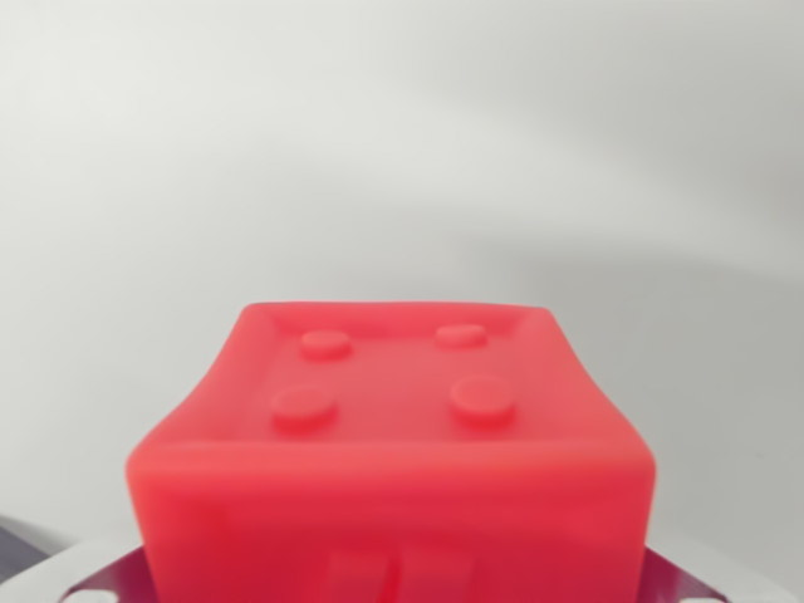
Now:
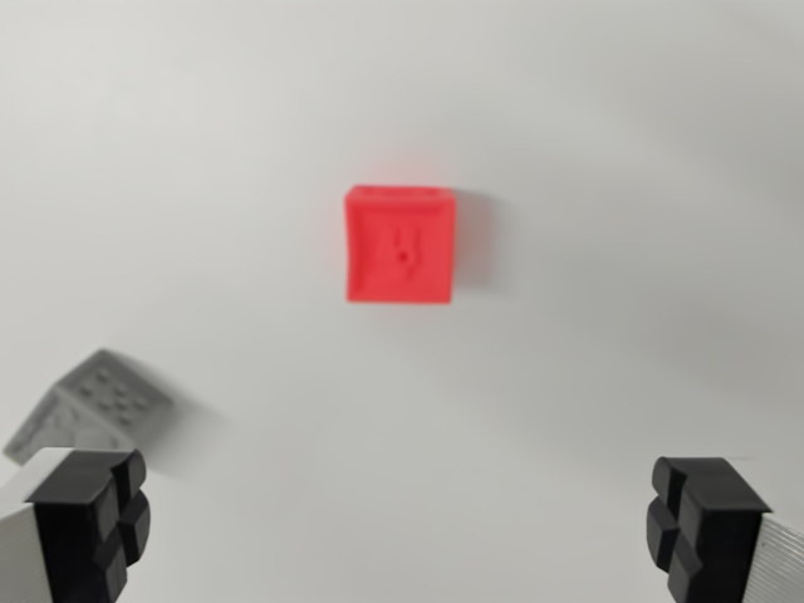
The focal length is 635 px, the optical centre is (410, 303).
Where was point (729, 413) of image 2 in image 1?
out of view
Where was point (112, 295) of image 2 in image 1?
out of view
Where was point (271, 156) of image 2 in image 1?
[213, 142]
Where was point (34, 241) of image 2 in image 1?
out of view
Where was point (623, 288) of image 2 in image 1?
out of view
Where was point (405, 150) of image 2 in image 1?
[467, 104]
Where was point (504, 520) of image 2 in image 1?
out of view
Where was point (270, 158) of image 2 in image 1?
[212, 147]
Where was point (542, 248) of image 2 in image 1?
[740, 265]
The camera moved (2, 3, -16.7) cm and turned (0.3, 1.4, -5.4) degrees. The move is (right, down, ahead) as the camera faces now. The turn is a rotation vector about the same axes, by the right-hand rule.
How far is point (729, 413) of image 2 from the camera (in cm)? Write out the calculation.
In image 1: out of view, so can't triangulate
Depth by eye ~ 38.6 cm
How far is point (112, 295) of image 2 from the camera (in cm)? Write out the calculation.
In image 1: out of view, so can't triangulate
Depth by eye ~ 37.2 cm
